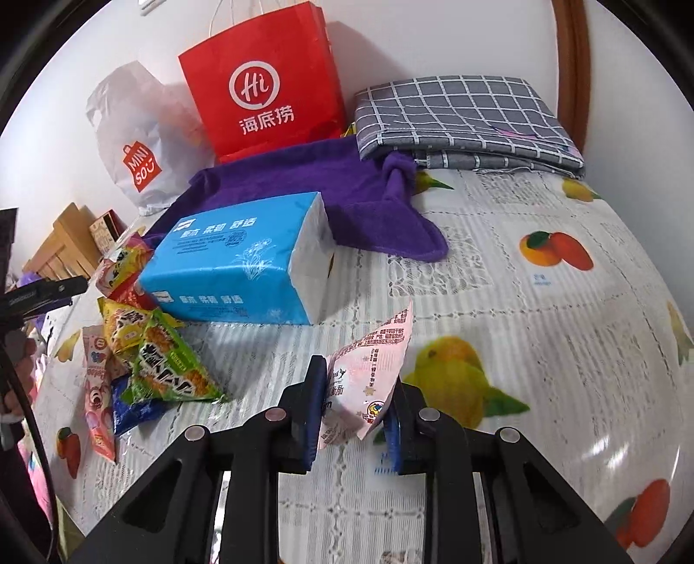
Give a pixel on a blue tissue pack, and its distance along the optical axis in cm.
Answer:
[234, 260], 15.4 cm

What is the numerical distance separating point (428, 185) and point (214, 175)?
35.5 centimetres

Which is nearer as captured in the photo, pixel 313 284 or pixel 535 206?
pixel 313 284

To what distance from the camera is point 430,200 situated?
25.7 centimetres

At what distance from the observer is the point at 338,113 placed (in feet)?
1.116

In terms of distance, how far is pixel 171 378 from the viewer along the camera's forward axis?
0.444 feet

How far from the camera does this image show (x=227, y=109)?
316 millimetres

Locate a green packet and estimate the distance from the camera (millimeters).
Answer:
[169, 369], 134 millimeters

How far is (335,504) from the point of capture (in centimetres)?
10.5

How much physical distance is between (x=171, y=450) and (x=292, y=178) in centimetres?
36.4

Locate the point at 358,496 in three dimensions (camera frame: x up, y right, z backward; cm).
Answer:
(-10.1, 0.3, -10.6)

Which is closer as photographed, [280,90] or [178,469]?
[178,469]

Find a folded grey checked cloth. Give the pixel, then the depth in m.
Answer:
[469, 113], 0.314 m

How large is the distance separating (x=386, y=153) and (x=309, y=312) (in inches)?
8.85

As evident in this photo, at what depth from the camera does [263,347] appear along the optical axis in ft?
0.582

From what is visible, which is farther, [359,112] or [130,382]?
[359,112]

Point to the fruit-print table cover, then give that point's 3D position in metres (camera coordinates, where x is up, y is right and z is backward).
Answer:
(541, 347), at (-0.033, 0.122, -0.138)

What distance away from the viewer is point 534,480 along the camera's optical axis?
0.044 metres

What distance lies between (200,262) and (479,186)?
0.295 metres

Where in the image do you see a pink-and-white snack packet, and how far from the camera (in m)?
[372, 360], 0.093 m

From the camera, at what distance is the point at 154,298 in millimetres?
190

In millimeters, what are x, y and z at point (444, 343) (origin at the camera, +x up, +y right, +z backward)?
(-30, 57, -156)
